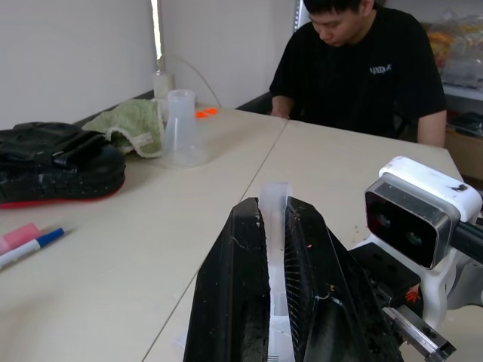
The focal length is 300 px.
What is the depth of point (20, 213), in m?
0.413
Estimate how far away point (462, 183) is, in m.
0.139
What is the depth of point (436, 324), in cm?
17.0
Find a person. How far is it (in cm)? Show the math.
Position in the image: (361, 60)
Opposite edges: (283, 51), (440, 79)
Apparent span = √((440 − 283)² + (79 − 51)²) = 159 px
Actual span ≈ 49.5 cm
Depth = focal length × actual span / apparent span = 300 × 49.5 / 159 = 93.4 cm
